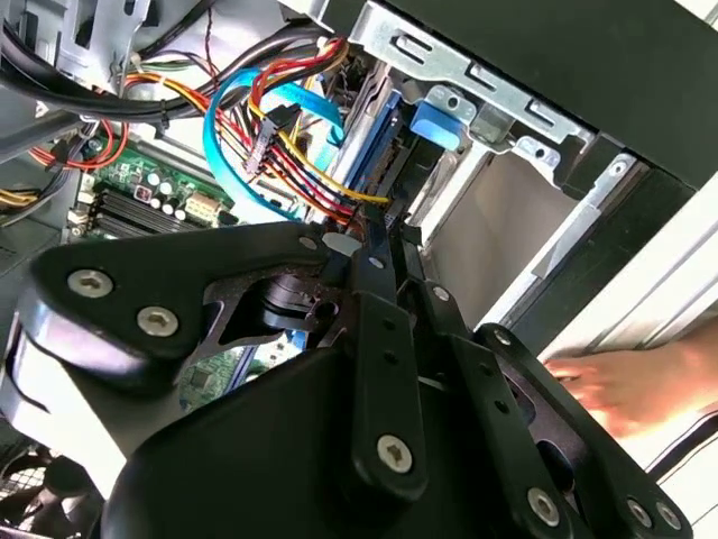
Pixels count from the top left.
Prompt: Farther one, pixel x=691, y=297 or pixel x=497, y=427?
Response: pixel x=691, y=297

Prompt: Estimate depth: pixel x=273, y=407. I need it in centimeters. Digits only.
Response: 7.0

Prompt: Pixel x=344, y=420 or pixel x=242, y=34, farther from camera?
Response: pixel x=242, y=34

Prompt: How much distance separates the camera from pixel x=596, y=457 (centimeters)? Digits only.
Response: 8.9

